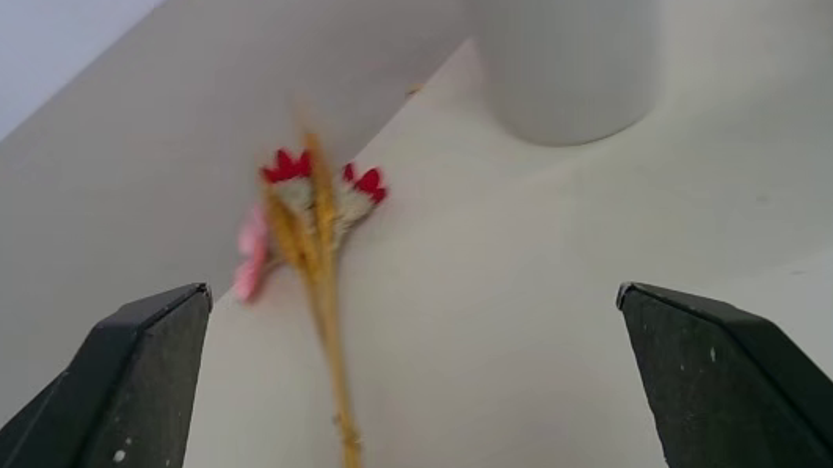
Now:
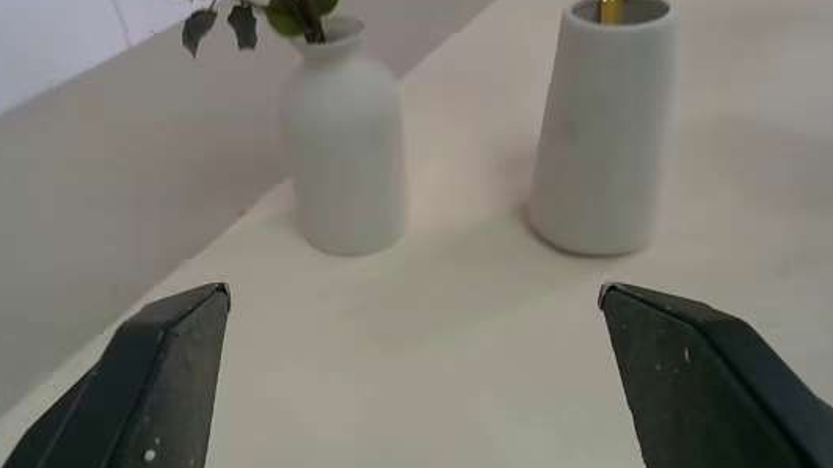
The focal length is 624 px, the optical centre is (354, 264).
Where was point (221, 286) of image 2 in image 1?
on the gripper
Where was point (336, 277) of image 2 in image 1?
[546, 182]
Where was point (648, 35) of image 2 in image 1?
out of view
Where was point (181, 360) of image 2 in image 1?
on the gripper
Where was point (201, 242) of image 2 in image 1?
[359, 141]
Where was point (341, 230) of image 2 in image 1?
[551, 109]
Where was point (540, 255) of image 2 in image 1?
out of view
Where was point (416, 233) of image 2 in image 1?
[675, 102]
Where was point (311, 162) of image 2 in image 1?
[498, 7]
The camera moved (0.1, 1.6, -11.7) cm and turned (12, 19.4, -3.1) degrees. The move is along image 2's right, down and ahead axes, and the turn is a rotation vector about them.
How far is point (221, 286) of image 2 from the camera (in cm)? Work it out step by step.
Same point in image 1: it moves with the camera, so can't triangulate
Depth by eye ≈ 10.1 cm
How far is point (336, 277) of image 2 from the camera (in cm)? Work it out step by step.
Same point in image 1: (546, 182)
Lens distortion: small
Corrected for the turn = (546, 182) rotated by (-12, -19.4, 3.1) degrees = (328, 320)
Disparity in y = 320 − 277 = 43 px
Pixels from centre = 320 − 264 = 56 px
Depth = (focal length × move down − pixels from centre × move ahead) / disparity = (624 × 1.6 − 56 × (-11.7)) / 43 = (998.4 − (-655.2)) / 43 = 1653.6 / 43 = 38.5 cm
